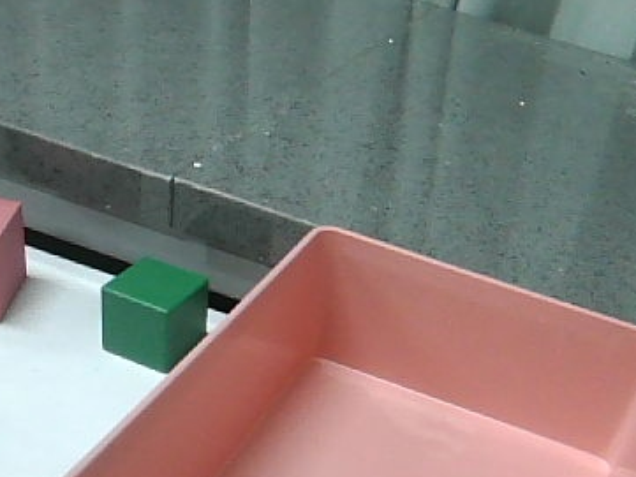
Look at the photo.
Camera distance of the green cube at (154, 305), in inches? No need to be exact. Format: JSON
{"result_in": 21}
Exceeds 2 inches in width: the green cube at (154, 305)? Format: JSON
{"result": true}
